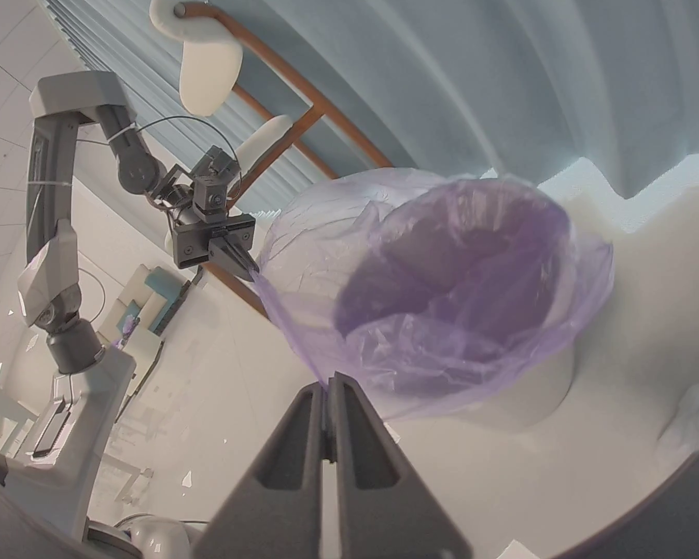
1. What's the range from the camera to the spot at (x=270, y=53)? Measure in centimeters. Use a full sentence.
The spot at (x=270, y=53) lies at roughly 40.3 cm from the camera.
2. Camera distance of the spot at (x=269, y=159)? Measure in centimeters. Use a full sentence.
The depth of the spot at (x=269, y=159) is 55.1 cm.
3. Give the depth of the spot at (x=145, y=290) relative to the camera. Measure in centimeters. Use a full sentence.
The estimated depth of the spot at (x=145, y=290) from the camera is 289.6 cm.
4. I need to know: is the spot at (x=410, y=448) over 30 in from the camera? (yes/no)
no
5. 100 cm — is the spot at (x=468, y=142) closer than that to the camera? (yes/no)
yes
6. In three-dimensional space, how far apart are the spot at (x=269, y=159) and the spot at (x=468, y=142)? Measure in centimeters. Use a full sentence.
From the spot at (x=269, y=159) to the spot at (x=468, y=142) it is 45.4 cm.
